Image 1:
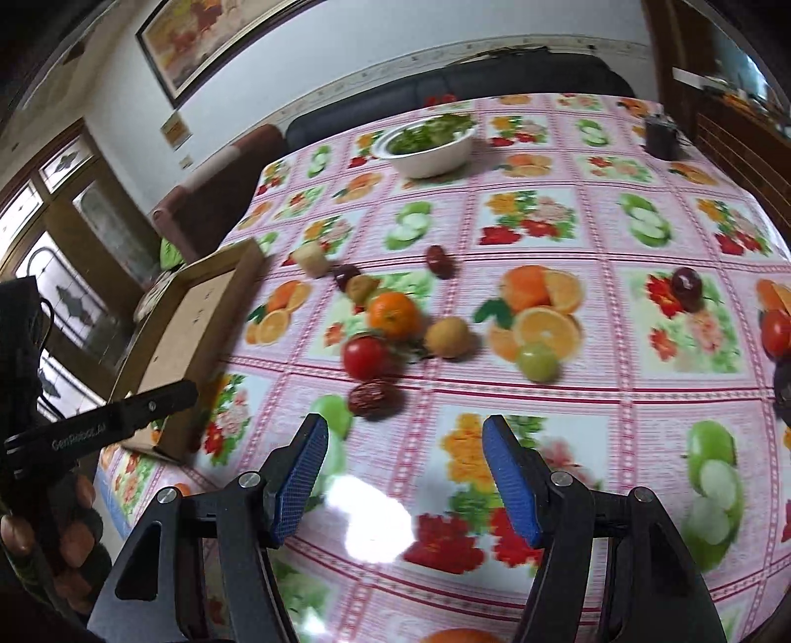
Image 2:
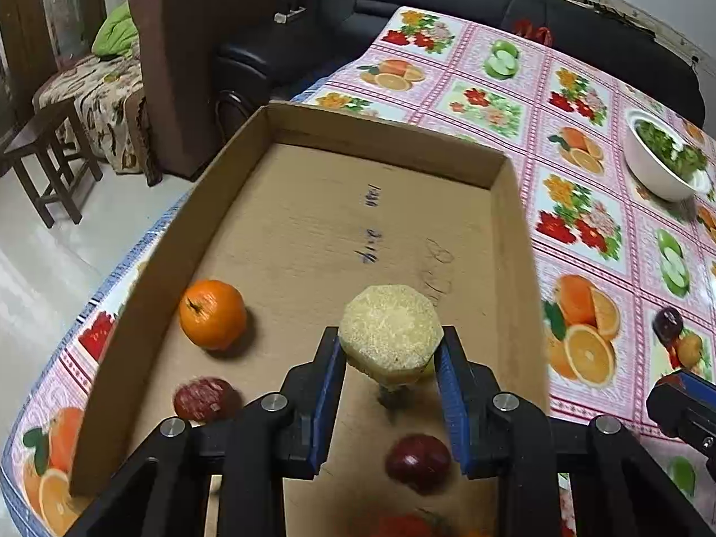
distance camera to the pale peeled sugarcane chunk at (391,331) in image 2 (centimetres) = 10.3
